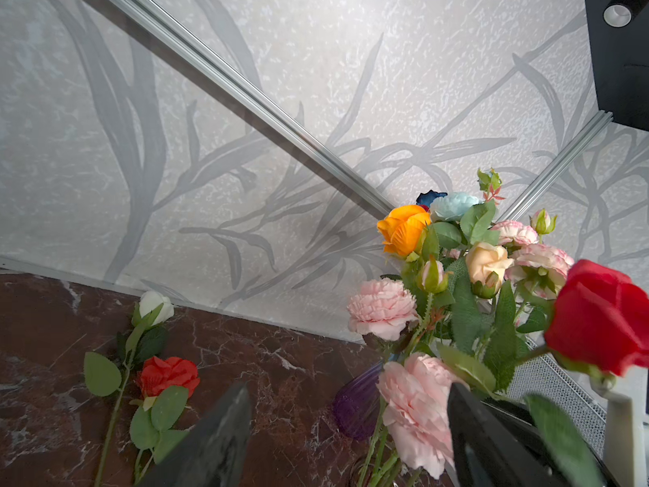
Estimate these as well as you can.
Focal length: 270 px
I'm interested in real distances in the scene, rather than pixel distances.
The distance separating pixel (106, 174) and pixel (516, 442) is roughly 54.9 centimetres.
The camera is separated from pixel (426, 378) by 19.8 centimetres.
The nearer to the camera, of pixel (106, 174) and pixel (160, 468), is pixel (160, 468).
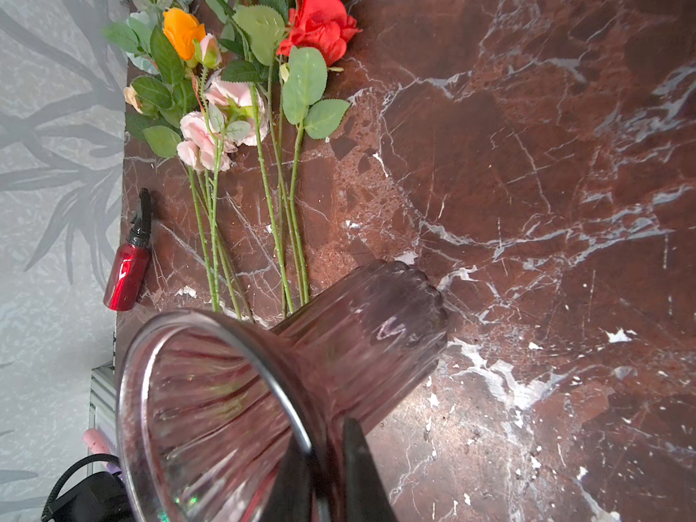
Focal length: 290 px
The distance separating pixel (540, 399) and pixel (430, 171) is roughly 19.6 centimetres.
The camera is separated from pixel (540, 399) by 24.5 centimetres.
The nearer to the camera, of pixel (198, 38) and pixel (171, 194), is pixel (198, 38).
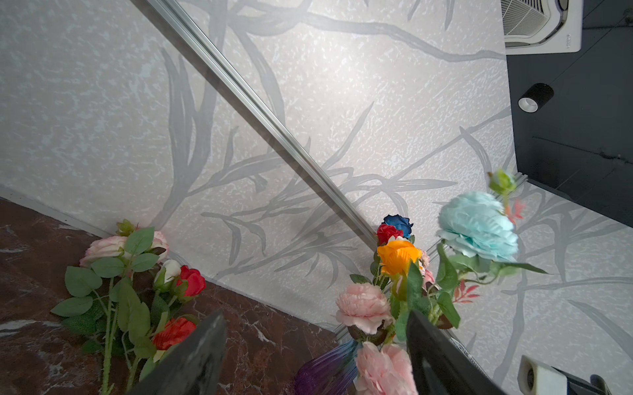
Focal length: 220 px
The distance separating pixel (145, 218) and pixel (255, 141) is roughly 28.7 centimetres.
The camera is separated from pixel (104, 346) by 32.6 centimetres.
The nearer to the camera, of pixel (358, 23) and pixel (92, 317), is pixel (92, 317).
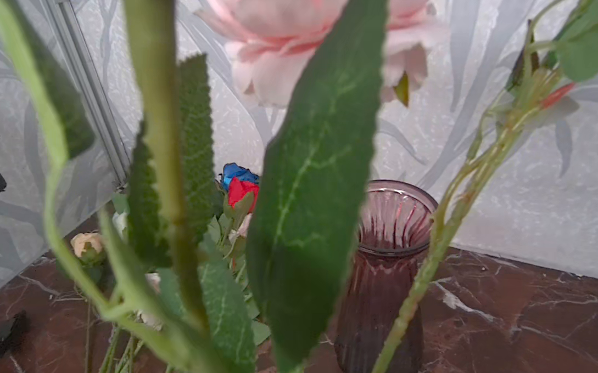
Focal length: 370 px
The distance separating pixel (311, 19) and pixel (336, 293) is roughly 6.6 centimetres.
The camera is separated from pixel (491, 2) by 43.8 centimetres.
The nearer to the camera, of pixel (11, 172) and pixel (336, 293), is pixel (336, 293).
